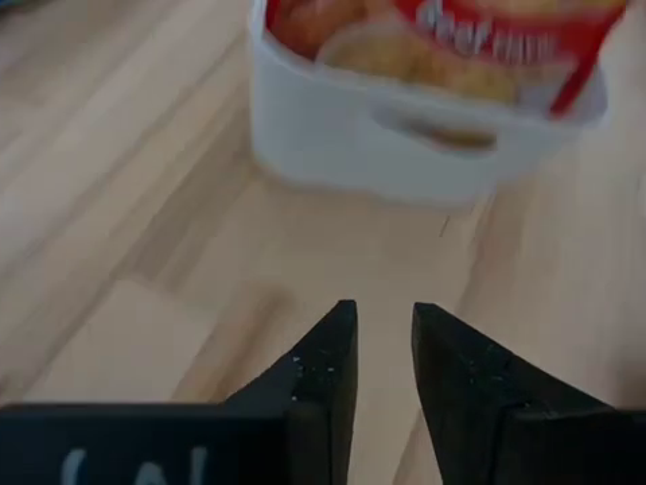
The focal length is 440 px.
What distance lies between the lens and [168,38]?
8.89 inches

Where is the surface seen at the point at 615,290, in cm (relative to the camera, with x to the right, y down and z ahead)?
(16.6, 2.7, 23.6)

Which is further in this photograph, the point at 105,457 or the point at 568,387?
the point at 568,387

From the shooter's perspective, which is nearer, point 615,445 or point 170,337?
point 615,445

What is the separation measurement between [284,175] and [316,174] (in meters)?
0.017

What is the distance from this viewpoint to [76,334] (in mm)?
167

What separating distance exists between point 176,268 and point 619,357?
0.227 m

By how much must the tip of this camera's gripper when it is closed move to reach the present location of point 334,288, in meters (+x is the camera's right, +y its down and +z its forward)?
(-0.011, 0.001, 0.089)

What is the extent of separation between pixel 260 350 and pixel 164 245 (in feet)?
0.196

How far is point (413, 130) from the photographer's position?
166 mm

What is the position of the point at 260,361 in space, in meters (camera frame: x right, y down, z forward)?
(-0.025, 0.049, 0.179)

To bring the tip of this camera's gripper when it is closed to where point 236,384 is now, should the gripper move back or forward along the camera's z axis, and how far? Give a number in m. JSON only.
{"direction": "forward", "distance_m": 0.065}

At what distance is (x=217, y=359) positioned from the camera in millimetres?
176

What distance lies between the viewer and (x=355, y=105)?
0.514ft

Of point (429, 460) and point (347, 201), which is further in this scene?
point (347, 201)

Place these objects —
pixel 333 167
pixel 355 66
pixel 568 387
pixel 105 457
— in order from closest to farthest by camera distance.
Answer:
pixel 105 457 → pixel 568 387 → pixel 355 66 → pixel 333 167

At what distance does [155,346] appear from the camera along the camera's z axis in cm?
17.2

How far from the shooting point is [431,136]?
0.555 feet

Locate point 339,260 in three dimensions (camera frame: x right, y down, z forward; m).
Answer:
(0.008, 0.008, 0.203)

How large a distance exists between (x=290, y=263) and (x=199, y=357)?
5.4 centimetres

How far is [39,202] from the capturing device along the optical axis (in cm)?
18.2

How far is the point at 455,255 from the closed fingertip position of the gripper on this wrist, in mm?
122

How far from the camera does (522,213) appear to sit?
0.240 metres

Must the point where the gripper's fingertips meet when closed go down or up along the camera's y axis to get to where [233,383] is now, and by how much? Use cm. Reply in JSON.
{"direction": "down", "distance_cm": 3.5}

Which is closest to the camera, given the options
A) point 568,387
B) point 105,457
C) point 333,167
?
point 105,457

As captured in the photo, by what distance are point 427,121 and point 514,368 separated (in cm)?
11.3

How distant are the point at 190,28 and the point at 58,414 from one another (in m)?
0.237
